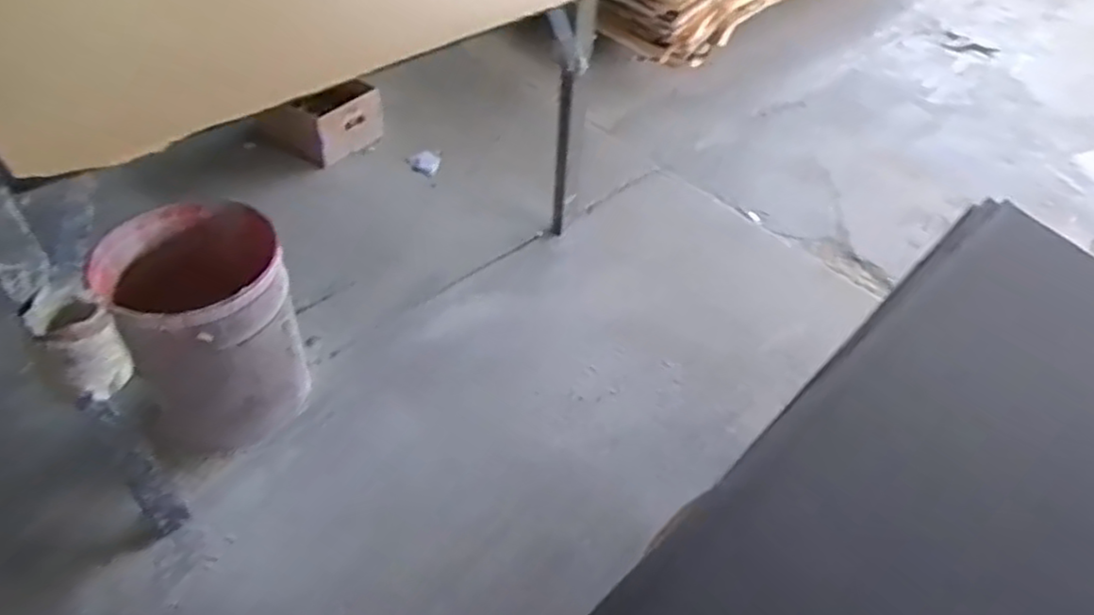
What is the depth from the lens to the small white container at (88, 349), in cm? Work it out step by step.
Edges: (63, 305), (108, 398)
Physical span across the view ~ 14.3 cm
Span in pixels = sqrt((108 - 63)**2 + (398 - 305)**2) = 103 px
Focal length ~ 700 px
Depth = focal length * physical span / span in pixels = 700 * 14.3 / 103 = 97.2 cm
